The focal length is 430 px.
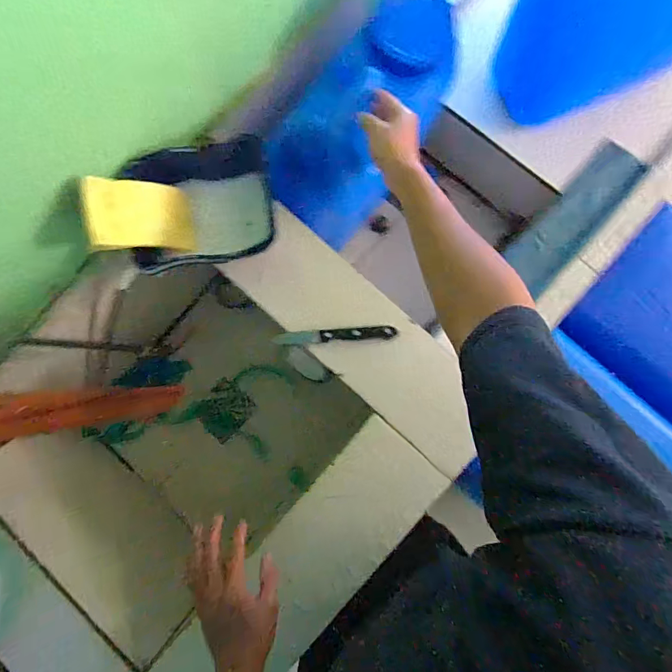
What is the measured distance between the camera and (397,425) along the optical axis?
1.999 ft

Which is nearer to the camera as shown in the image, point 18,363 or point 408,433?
point 408,433

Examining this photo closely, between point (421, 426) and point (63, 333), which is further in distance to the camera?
point (63, 333)

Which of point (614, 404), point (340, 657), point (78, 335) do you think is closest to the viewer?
point (340, 657)

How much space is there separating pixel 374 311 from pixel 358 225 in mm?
356

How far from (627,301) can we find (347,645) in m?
0.926

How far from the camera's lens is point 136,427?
933 mm

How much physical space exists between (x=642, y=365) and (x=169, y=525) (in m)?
1.149

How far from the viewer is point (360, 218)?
2.976 feet

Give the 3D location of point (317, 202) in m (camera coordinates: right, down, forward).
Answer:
(-0.036, -0.264, 0.850)

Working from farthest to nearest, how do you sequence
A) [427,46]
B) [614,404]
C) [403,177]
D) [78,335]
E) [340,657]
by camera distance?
[614,404] > [78,335] > [427,46] > [340,657] > [403,177]

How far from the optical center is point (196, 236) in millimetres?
632

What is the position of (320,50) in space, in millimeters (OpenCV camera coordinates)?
(-25, -466, 703)

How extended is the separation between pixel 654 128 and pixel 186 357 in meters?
1.038

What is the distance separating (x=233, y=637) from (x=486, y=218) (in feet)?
3.160

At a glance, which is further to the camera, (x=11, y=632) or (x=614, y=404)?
(x=614, y=404)

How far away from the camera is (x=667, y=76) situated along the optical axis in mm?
763

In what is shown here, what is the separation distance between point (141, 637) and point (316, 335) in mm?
691

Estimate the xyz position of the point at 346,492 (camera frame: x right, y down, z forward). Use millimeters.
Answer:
(15, 227, 622)

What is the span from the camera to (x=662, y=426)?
0.835 meters

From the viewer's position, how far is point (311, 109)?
29.56 inches

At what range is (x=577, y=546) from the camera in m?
0.439

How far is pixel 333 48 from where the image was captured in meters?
0.714
